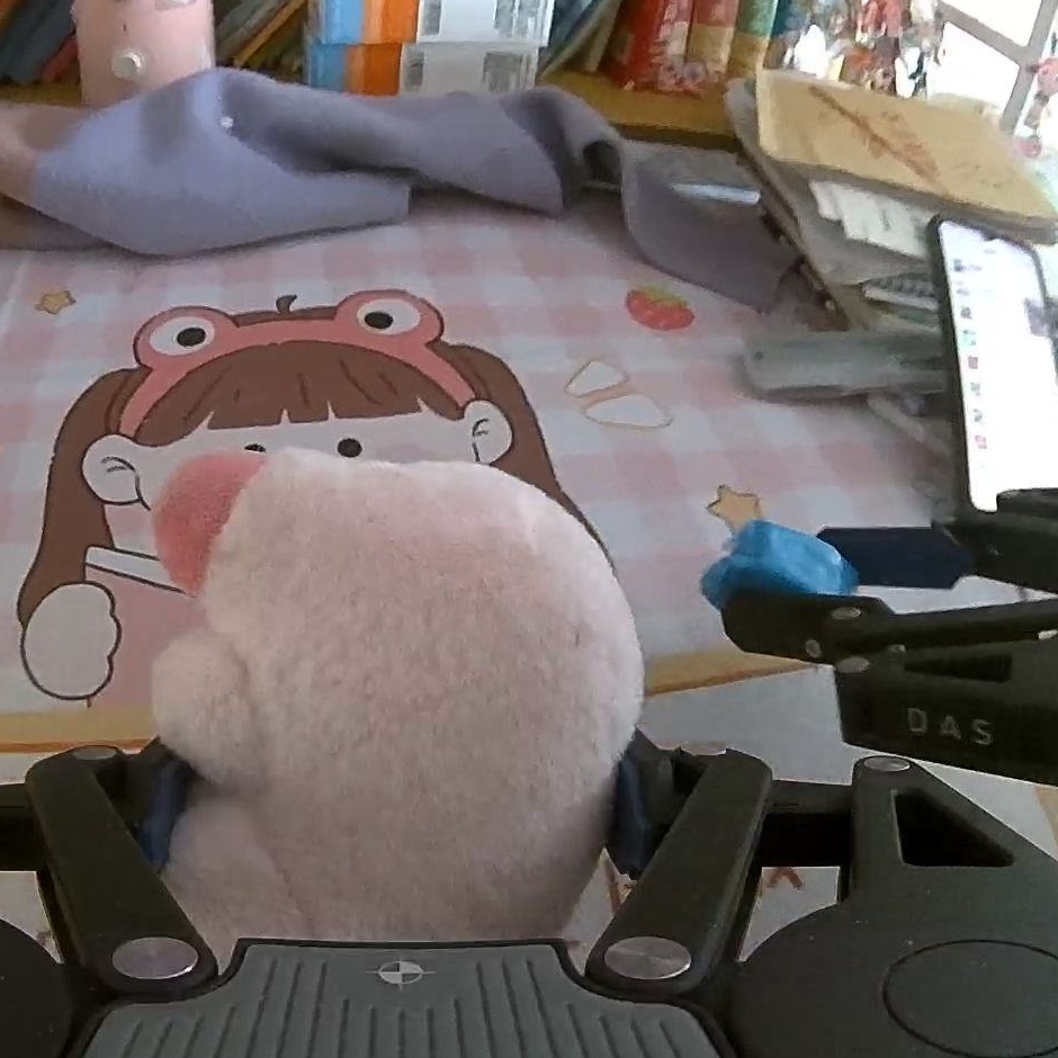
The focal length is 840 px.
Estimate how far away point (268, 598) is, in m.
0.107
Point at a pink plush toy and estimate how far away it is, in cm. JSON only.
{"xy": [404, 695], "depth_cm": 10.3}
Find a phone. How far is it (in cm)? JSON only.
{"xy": [993, 288], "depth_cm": 33.5}
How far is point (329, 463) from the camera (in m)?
0.116
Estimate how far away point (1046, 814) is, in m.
0.231
